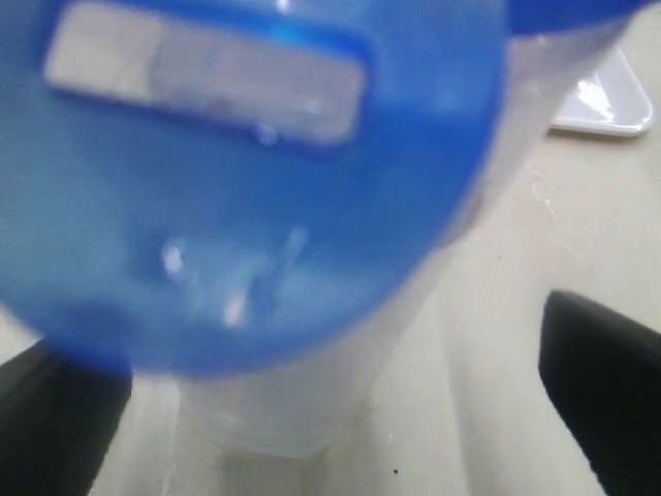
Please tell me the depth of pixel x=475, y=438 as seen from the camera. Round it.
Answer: Around 0.18m
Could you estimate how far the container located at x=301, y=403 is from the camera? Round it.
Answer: Around 0.18m
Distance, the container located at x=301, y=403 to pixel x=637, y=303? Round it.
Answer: Around 0.16m
